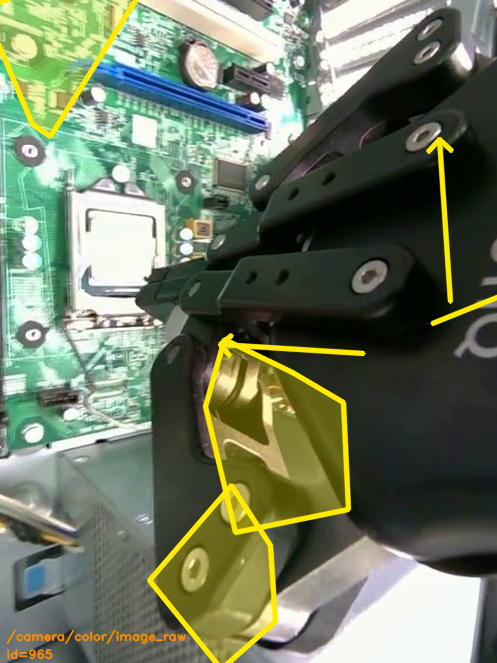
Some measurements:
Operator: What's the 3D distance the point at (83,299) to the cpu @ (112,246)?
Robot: Best guess: 1.1 inches.
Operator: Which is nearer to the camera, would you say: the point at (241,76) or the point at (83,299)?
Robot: The point at (83,299) is nearer the lens.
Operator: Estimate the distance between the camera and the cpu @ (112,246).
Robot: I'd estimate 7.7 inches.
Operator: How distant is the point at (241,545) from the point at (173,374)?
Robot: It comes to 2.1 inches.
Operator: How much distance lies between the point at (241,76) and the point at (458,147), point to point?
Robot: They're about 7.5 inches apart.
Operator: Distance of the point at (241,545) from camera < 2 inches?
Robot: No
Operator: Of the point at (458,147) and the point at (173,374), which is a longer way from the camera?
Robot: It would be the point at (173,374).
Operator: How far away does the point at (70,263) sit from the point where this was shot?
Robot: 7.3 inches, roughly.
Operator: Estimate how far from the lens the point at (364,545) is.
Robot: 2.6 inches from the camera.
